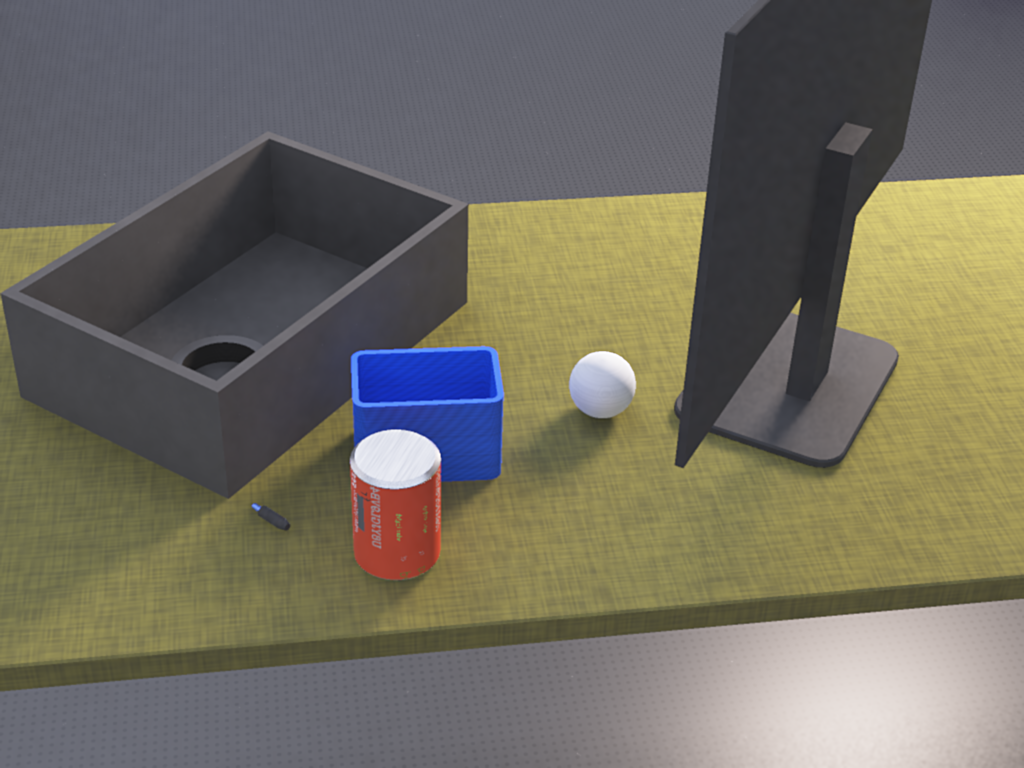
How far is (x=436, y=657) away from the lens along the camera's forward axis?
2141 mm

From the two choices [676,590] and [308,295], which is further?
[308,295]

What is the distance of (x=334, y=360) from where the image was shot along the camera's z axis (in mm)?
1516

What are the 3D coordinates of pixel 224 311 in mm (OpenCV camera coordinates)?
(-297, -75, 1672)

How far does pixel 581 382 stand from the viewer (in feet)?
4.987

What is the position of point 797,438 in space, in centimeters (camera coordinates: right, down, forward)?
(26.8, 5.1, 152.1)

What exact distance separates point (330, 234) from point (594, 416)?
396 mm

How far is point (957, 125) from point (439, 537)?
233.2cm

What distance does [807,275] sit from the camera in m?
1.492

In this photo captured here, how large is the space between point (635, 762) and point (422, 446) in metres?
0.823

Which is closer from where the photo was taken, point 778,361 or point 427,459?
point 427,459

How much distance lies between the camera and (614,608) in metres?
1.350

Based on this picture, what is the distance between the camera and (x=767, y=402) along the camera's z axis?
61.59 inches

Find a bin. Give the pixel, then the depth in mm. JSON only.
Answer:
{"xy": [441, 421], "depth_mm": 1430}

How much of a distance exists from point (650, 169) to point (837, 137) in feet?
5.827

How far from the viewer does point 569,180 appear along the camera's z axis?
10.335 ft

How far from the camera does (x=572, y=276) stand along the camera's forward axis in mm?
1749

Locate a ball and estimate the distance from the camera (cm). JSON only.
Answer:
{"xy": [602, 385], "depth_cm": 151.2}
